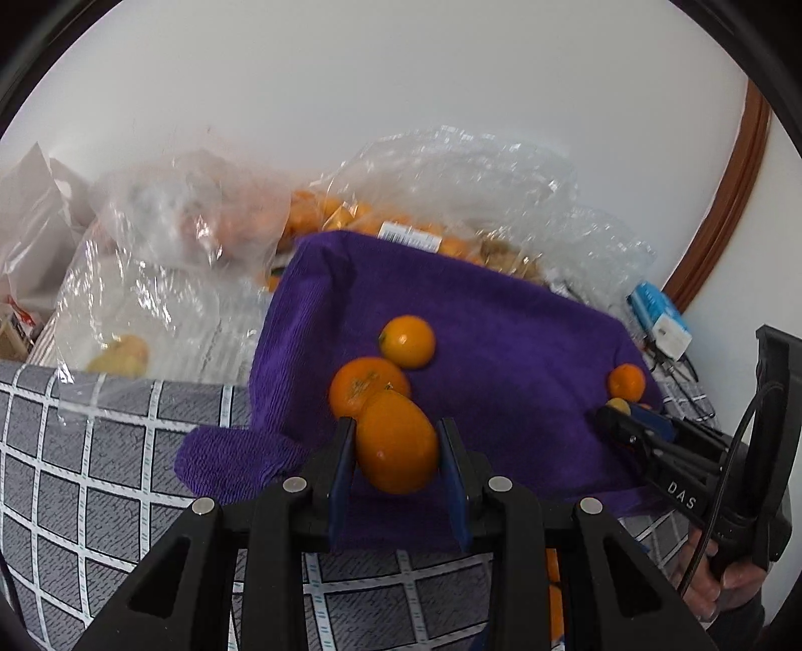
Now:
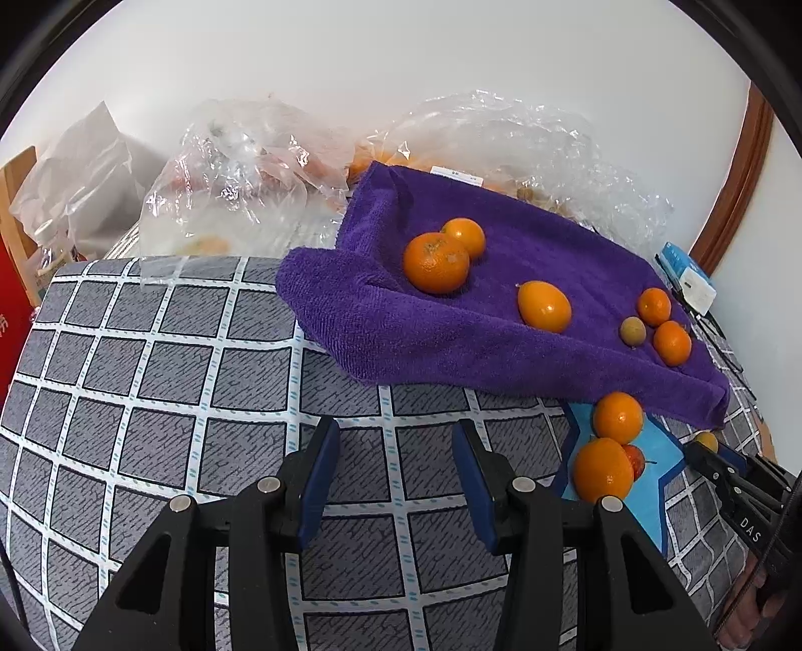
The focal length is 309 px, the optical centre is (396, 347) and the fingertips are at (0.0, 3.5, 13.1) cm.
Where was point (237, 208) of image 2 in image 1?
[153, 302]
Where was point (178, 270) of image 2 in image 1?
[95, 395]
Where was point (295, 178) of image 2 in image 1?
[219, 254]
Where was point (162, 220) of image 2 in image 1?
[74, 322]
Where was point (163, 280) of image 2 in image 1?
[83, 408]
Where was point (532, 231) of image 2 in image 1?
[494, 300]
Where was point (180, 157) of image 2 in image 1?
[92, 237]
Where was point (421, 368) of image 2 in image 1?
[347, 542]
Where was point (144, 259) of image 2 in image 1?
[62, 376]
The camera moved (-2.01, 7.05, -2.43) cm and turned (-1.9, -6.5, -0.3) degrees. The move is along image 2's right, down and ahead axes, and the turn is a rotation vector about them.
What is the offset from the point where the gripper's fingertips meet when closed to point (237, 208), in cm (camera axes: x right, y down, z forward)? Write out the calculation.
Match in image 1: (153, 302)
Lens distortion: too large to triangulate
Depth: about 19.3 cm
Right of the camera: about -11.9 cm
Down from the camera: about -10.5 cm
From the fingertips = (right, down, depth) - fingertips = (-11.9, -10.5, 19.3) - (0.0, 3.5, 13.1) = (-11.9, -14.0, 6.2) cm
Between the fingers? no
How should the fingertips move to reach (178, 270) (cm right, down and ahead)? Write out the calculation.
Match in image 1: (95, 395)
Lens distortion: too large to triangulate
Depth: about 15.3 cm
Right of the camera: about -13.6 cm
Down from the camera: about -4.8 cm
From the fingertips = (right, down, depth) - fingertips = (-13.6, -4.8, 15.3) - (0.0, 3.5, 13.1) = (-13.6, -8.3, 2.2) cm
Between the fingers? no
